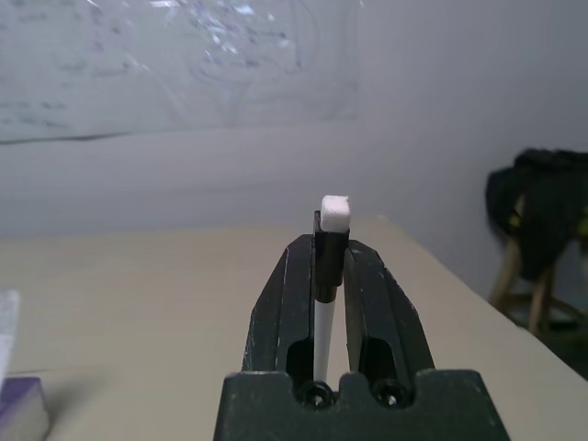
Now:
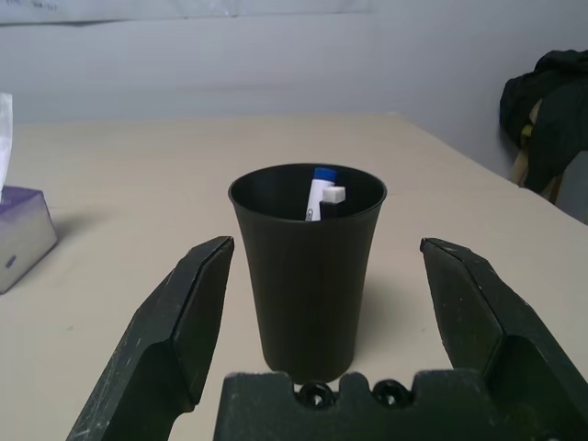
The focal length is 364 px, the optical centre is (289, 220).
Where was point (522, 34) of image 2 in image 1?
[497, 133]
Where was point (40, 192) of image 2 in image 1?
[37, 379]
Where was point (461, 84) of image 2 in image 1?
[446, 178]
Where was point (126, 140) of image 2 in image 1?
[125, 260]
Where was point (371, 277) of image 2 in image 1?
out of view
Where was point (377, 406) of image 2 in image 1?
on the gripper
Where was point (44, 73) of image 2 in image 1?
[48, 182]
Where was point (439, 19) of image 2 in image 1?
[420, 123]
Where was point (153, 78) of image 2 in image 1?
[153, 183]
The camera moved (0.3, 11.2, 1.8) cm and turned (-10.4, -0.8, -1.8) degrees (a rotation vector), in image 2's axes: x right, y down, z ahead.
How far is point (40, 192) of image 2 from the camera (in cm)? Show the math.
Same point in image 1: (37, 379)
Lens distortion: small
Corrected for the turn = (37, 379) rotated by (10.4, 0.8, 1.8) degrees = (55, 297)
Parallax in y = 297 - 192 = 105 px
Pixels from centre = 297 - 220 = 77 px
Depth = (focal length * move down - pixels from centre * move ahead) / parallax = (364 * 11.2 - 77 * 1.8) / 105 = (4076.8 - 138.6) / 105 = 3938.2 / 105 = 37.5 cm
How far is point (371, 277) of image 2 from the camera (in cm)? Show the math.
Same point in image 1: out of view, so can't triangulate
Depth ~ 31.4 cm
